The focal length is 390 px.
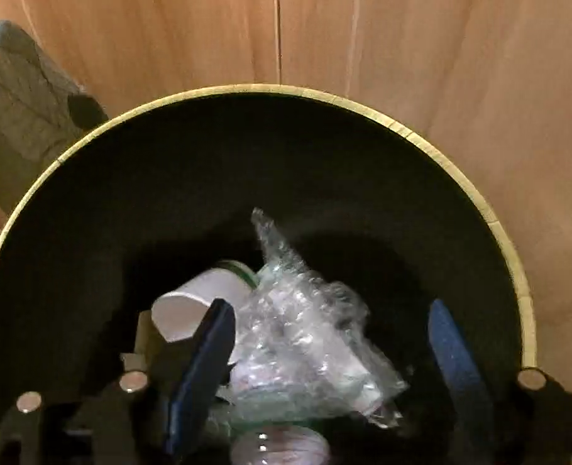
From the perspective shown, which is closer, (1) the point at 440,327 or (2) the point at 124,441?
(2) the point at 124,441

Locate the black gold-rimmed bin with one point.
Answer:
(264, 165)

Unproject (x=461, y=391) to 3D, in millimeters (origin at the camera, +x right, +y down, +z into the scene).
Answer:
(42, 40, 83)

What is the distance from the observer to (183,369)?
3.30 inches

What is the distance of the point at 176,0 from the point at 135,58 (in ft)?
0.418

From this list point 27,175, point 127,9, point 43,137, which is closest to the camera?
point 27,175

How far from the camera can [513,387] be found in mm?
73

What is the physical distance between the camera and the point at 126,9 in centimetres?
49.6

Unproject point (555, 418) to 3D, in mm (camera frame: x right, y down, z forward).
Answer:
(53, 39, 57)

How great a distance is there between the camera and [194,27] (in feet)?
1.845

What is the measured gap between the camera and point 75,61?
54.4 centimetres

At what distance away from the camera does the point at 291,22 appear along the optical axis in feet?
1.775

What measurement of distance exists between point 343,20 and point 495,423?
1.252 feet

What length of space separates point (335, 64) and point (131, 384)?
1.331 ft

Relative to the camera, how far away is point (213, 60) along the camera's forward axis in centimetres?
63.0

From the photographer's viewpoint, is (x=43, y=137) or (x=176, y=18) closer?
(x=43, y=137)

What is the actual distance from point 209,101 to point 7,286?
0.422ft

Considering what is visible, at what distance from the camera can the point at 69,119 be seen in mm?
295
